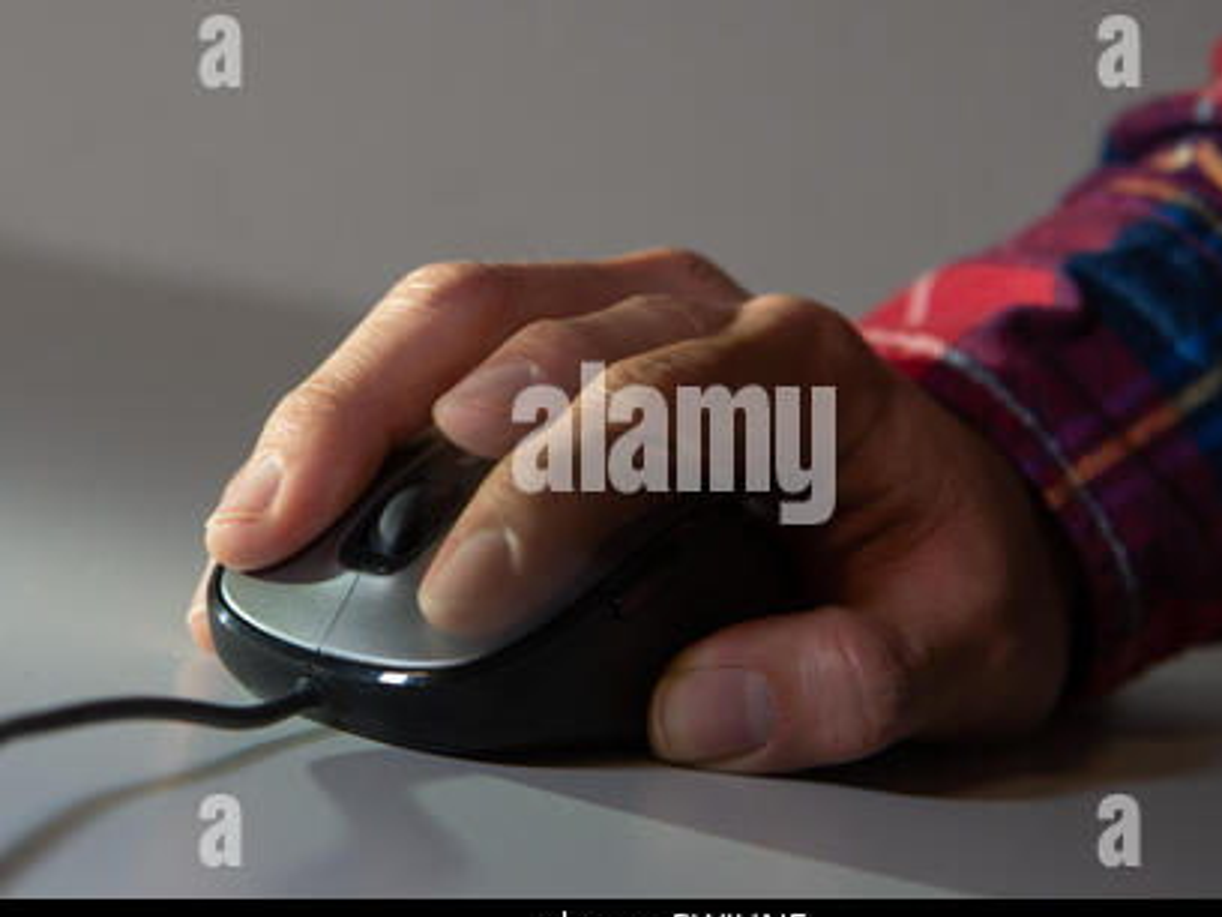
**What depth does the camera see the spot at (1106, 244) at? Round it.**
Around 50 centimeters.

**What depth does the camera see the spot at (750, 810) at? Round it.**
Around 39 centimeters.

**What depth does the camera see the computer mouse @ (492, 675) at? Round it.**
Around 38 centimeters.

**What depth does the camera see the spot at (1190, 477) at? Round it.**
Around 48 centimeters.

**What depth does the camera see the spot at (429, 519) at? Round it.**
Around 40 centimeters.

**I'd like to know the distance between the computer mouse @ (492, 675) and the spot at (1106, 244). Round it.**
Around 18 centimeters.

